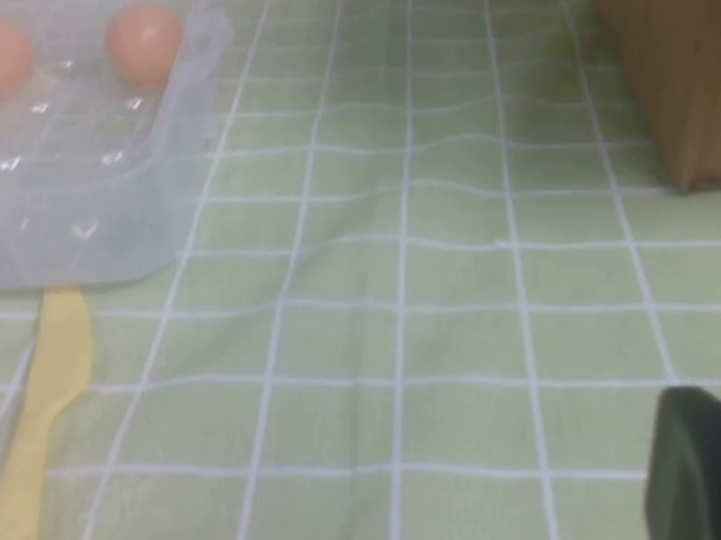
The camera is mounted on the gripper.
Input: Report the depth value at the point at column 91, row 230.
Output: 35.8 centimetres
Input: Okay, how far behind the point at column 674, row 385 does the point at column 518, row 151 sit?
Output: 12.6 centimetres
Input: camera-to-point at column 406, row 54 minus camera-to-point at column 6, row 522?
Output: 24.5 centimetres
Input: Estimate the distance between the camera and the point at column 437, row 332.
Output: 34.5 centimetres
Input: What's the distance to the point at column 110, row 321 from the camera position?
Output: 36.4 centimetres
